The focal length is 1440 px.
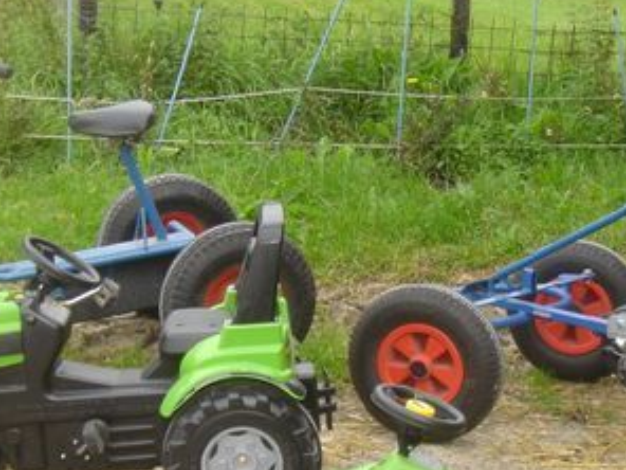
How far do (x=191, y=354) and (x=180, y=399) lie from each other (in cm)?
16

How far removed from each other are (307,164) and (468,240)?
126 cm

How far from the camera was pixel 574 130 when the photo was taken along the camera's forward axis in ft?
29.9

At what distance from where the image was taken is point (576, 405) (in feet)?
18.4

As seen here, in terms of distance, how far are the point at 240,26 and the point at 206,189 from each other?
3.89 m

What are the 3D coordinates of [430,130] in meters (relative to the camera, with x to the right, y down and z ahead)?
(0.71, -0.63, 8.63)

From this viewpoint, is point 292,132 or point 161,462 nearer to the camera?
point 161,462

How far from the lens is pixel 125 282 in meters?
6.00

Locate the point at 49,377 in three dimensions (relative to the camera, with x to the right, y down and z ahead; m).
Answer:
(-0.81, 0.44, 4.51)

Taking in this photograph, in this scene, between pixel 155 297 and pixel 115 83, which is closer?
pixel 155 297

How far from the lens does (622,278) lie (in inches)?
220

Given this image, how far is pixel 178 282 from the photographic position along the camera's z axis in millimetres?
5619

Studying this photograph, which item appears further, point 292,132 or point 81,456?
point 292,132

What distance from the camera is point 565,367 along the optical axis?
18.9 ft

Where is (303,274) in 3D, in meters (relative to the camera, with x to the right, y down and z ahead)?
(-0.04, 0.16, 5.80)

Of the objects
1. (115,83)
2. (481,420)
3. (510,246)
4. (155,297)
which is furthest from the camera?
(115,83)

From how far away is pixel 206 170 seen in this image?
8.28 m

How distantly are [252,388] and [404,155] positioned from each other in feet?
14.4

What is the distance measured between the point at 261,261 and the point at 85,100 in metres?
4.57

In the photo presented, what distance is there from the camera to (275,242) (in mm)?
4411

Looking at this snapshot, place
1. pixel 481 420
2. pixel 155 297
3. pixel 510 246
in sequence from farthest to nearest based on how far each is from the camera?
pixel 510 246, pixel 155 297, pixel 481 420

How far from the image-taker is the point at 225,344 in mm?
4451

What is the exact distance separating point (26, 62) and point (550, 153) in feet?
11.3
